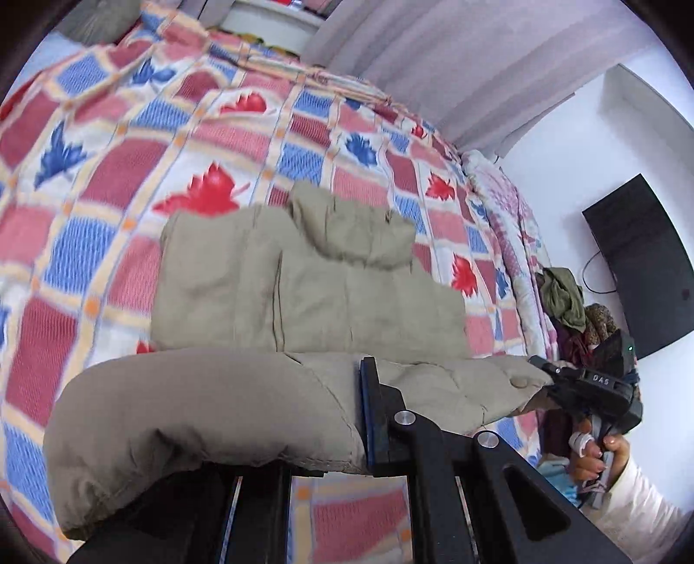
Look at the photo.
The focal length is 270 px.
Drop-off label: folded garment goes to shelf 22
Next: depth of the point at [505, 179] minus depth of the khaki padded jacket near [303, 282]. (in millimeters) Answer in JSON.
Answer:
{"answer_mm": 695}
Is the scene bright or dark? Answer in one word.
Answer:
Bright
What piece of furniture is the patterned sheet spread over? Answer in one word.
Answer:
Bed
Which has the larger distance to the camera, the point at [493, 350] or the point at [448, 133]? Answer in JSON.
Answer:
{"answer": "point at [448, 133]"}
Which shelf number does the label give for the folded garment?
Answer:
Shelf 22
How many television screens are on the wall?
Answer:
There is one television screen on the wall.
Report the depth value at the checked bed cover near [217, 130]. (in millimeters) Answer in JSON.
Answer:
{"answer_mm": 370}
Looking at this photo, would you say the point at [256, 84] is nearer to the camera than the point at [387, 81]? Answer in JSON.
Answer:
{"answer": true}
